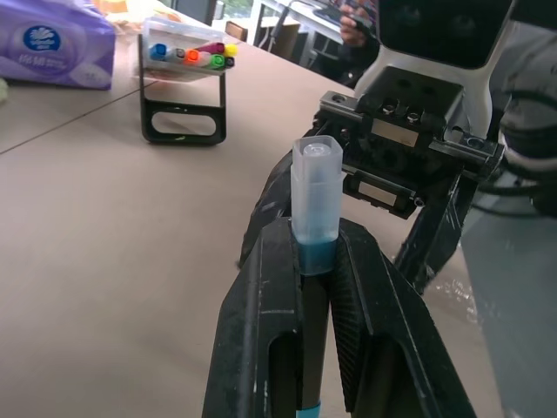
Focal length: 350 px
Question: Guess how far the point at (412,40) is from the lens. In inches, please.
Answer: 4.9 in

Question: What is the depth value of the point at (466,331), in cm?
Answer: 26.4 cm

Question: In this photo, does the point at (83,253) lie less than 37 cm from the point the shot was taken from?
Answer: yes

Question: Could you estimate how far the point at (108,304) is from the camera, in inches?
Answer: 7.2 in

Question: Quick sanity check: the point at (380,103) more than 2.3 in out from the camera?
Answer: yes

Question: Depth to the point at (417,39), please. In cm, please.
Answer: 12.4 cm

